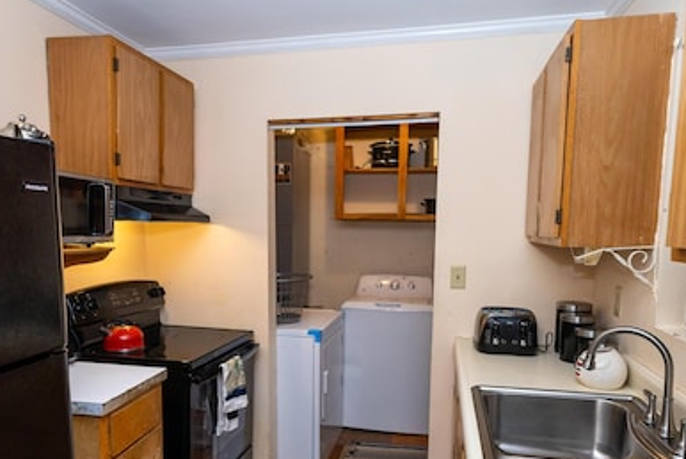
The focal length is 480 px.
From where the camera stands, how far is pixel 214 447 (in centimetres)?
215

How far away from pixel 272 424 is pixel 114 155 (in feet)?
5.55

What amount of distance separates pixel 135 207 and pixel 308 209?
2.27 metres

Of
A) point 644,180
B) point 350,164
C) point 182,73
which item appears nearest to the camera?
point 644,180

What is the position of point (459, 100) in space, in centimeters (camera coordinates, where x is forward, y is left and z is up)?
(252, -57, 62)

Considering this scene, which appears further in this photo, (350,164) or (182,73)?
(350,164)

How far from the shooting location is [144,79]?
228cm

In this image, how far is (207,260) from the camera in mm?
2730

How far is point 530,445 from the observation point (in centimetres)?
164

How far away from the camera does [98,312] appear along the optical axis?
2129 mm

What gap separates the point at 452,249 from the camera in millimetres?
2522

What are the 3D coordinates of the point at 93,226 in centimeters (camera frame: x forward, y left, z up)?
(183, 96, 0)

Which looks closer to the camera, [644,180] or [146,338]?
[644,180]

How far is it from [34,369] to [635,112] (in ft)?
6.37

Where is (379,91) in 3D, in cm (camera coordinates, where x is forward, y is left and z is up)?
(258, -18, 68)

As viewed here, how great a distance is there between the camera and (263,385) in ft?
8.76

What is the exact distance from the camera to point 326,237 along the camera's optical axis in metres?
4.31

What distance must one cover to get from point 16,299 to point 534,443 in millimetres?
1647

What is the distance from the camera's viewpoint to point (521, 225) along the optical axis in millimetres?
2474

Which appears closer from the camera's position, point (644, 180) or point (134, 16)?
point (644, 180)

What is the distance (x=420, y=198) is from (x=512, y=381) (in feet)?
8.09

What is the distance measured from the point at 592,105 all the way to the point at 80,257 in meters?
2.04

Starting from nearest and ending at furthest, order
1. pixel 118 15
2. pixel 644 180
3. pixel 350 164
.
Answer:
pixel 644 180 < pixel 118 15 < pixel 350 164
